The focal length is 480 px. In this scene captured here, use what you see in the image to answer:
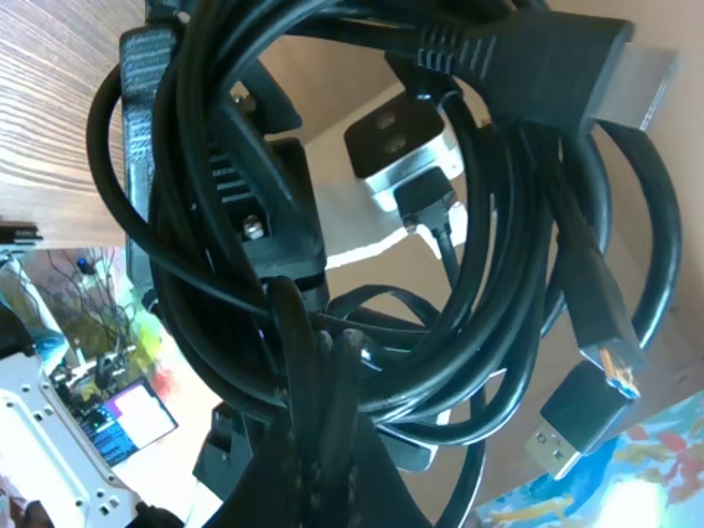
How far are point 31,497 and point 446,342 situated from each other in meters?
0.47

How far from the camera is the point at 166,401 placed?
2.36 meters

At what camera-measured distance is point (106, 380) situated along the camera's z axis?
7.288 feet

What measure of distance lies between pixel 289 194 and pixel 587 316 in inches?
3.53

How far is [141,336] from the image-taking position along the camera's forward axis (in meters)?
2.37

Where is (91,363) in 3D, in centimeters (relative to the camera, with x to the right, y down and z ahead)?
(-117.9, 44.8, 207.9)

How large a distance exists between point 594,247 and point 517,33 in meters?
0.06

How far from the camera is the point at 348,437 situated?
0.08m

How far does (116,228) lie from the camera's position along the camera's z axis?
75.6cm

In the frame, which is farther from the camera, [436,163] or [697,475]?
[697,475]

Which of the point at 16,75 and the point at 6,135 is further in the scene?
the point at 6,135

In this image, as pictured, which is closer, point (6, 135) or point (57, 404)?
point (6, 135)

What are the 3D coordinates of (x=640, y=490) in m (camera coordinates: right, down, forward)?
(1.312, 1.034, 2.221)

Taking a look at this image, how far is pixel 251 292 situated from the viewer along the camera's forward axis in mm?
121

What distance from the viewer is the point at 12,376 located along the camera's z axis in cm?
42.0

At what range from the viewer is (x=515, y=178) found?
131 mm

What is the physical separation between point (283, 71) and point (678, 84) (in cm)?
45.5

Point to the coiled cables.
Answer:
(486, 279)
